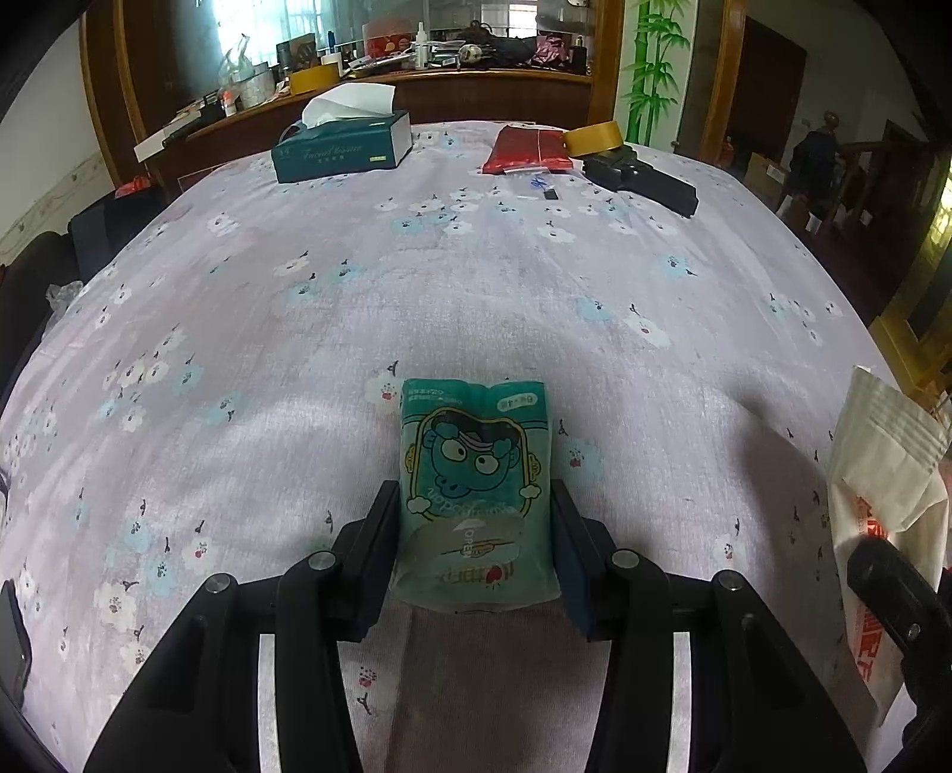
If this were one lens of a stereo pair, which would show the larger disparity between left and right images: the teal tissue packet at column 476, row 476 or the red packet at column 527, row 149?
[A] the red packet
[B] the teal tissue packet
B
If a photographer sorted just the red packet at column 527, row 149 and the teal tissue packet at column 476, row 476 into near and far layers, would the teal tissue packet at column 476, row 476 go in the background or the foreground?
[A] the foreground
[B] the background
A
